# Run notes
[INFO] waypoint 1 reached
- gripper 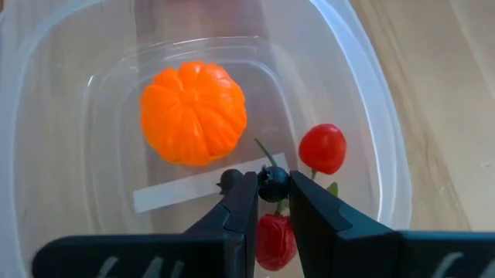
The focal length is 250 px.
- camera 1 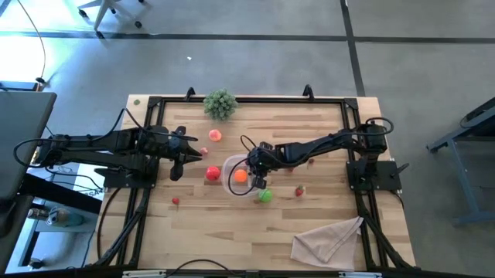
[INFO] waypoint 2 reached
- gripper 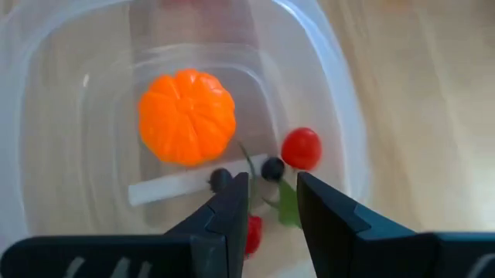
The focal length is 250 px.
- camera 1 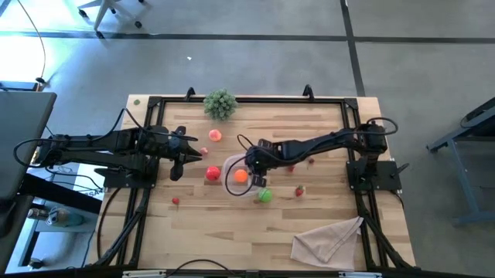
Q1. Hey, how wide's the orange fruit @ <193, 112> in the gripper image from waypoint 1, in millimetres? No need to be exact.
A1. 49

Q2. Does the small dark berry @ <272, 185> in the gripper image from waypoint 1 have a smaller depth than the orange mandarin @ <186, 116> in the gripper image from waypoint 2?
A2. yes

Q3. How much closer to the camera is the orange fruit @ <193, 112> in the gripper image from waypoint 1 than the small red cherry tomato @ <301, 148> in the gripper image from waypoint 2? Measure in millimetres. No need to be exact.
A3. 41

